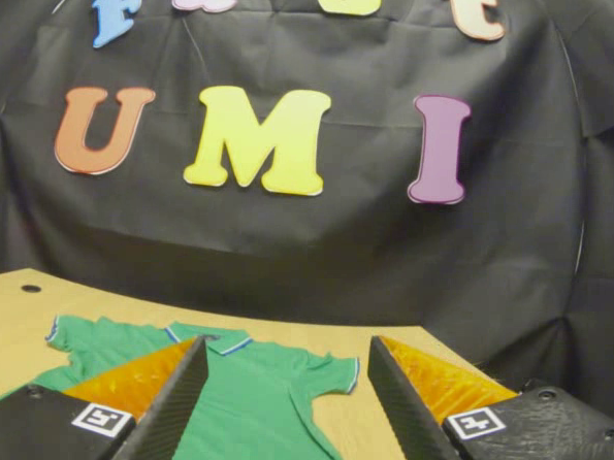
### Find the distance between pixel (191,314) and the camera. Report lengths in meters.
0.744 meters

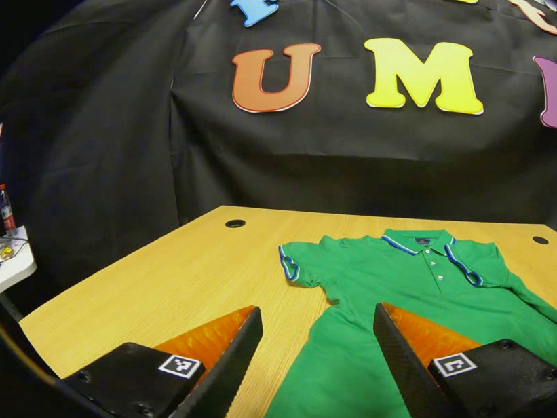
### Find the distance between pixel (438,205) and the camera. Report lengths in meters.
0.511 meters

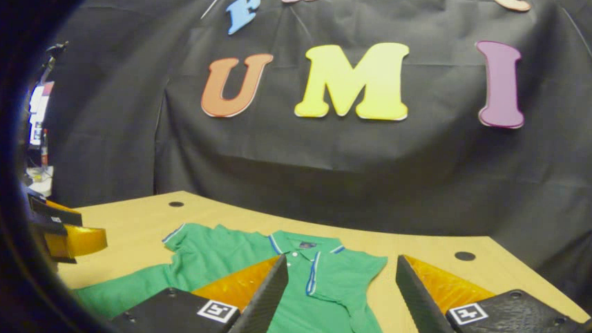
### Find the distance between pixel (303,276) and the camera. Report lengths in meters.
0.353 meters

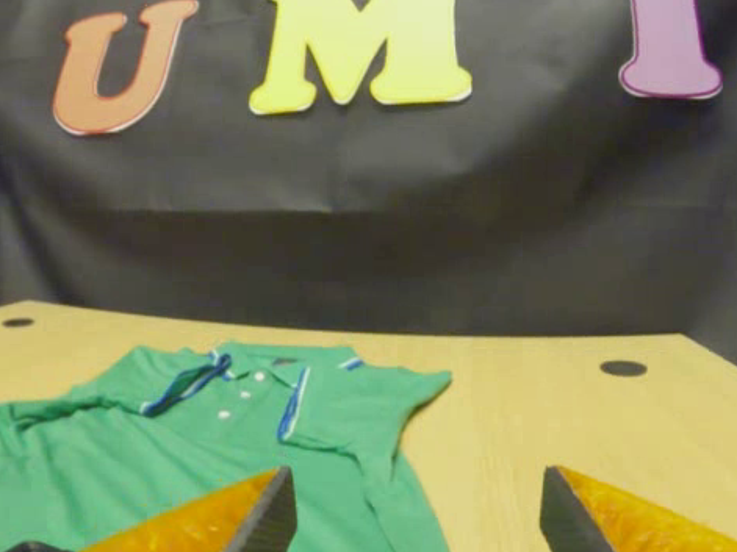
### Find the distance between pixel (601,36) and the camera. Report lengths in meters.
0.541 meters

